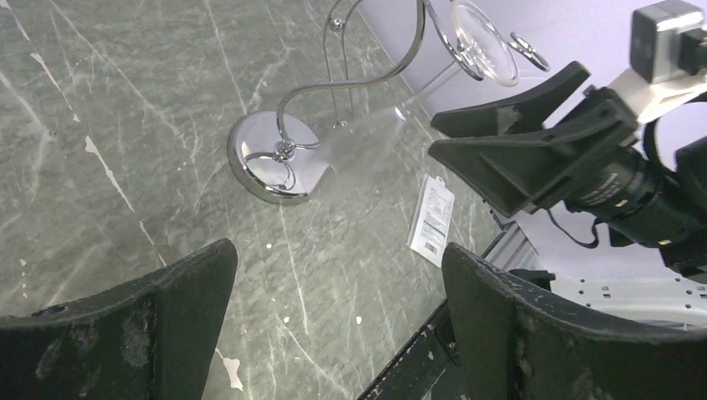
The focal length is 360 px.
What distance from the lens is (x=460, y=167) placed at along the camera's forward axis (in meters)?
0.265

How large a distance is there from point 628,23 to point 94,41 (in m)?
0.765

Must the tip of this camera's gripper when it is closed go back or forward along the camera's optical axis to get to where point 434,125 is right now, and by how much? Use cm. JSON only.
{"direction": "forward", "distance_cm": 16.0}

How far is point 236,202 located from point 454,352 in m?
0.395

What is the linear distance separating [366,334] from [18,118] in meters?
0.467

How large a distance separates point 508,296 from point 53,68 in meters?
0.522

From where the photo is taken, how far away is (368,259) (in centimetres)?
54.3

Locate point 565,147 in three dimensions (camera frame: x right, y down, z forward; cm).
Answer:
(14.1, -3.7, 23.7)

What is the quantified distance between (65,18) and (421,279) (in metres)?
0.598

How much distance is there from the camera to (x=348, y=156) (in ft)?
1.990

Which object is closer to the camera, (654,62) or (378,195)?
(654,62)

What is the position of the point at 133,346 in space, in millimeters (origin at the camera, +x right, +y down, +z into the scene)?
(-49, 32, 79)

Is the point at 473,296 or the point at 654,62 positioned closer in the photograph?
the point at 473,296

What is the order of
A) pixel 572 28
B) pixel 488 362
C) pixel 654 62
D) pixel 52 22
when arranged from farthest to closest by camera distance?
pixel 572 28
pixel 52 22
pixel 654 62
pixel 488 362

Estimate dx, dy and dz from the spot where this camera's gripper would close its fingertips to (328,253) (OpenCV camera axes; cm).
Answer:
(-2.7, 5.5, 35.9)

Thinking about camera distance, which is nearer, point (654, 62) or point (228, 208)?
point (654, 62)

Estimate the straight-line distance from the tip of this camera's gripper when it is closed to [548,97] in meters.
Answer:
0.232

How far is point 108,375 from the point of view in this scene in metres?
0.071

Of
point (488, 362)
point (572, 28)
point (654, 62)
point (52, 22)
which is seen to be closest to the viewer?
point (488, 362)

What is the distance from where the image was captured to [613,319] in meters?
0.072

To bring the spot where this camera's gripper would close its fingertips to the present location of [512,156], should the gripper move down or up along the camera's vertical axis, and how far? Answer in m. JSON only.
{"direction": "up", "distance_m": 0.050}

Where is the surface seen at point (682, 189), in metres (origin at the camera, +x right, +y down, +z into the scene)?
(0.243, -0.009, 0.262)

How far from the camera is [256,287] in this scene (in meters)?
0.433

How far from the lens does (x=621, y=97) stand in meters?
0.240

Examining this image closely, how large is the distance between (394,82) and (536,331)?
75.4 centimetres

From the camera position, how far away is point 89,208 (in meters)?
0.370

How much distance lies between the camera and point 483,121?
0.984 feet
